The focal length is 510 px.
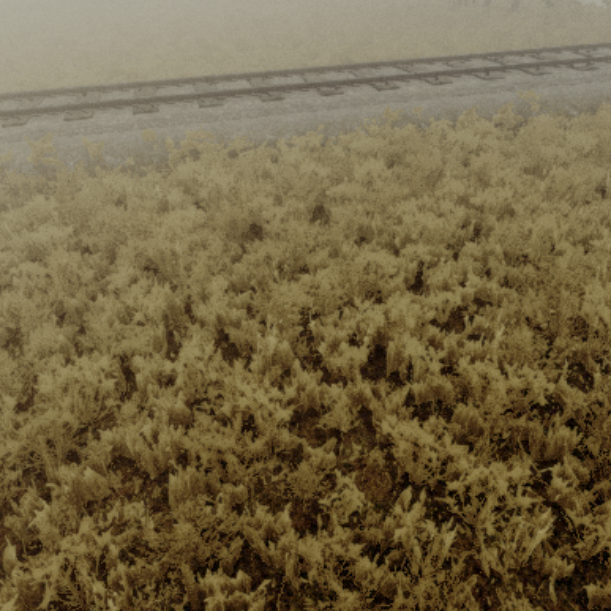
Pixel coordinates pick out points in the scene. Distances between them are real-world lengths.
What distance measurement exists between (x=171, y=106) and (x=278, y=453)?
342 inches

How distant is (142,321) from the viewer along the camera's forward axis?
5.45 m

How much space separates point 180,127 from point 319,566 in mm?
8756

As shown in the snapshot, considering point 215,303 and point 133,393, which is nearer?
point 133,393

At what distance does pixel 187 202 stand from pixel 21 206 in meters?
3.01

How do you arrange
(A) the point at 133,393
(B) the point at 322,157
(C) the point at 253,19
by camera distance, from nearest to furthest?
(A) the point at 133,393 < (B) the point at 322,157 < (C) the point at 253,19

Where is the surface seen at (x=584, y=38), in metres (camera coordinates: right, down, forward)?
(10.35, -9.87, 17.45)

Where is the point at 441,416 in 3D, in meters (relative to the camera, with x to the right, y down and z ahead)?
(1.24, 0.98, 4.85)

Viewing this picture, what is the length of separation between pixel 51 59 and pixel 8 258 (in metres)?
13.5

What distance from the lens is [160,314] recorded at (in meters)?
5.56

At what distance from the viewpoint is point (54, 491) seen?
156 inches

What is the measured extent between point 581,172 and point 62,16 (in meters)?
29.2

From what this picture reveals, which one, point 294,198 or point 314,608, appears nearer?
point 314,608

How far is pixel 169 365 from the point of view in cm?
471

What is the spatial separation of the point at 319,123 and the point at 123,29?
15.9 metres

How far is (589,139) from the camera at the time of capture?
874 cm

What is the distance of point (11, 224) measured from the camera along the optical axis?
6979 millimetres

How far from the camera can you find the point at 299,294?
16.8ft

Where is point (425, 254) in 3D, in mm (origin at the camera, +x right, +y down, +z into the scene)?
(1521, -669, 6395)

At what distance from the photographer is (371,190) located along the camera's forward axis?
8019 mm

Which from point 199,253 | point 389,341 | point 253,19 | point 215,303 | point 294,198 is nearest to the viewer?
point 389,341

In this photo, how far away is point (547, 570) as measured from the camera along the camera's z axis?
3.76 metres

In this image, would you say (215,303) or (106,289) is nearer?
(215,303)
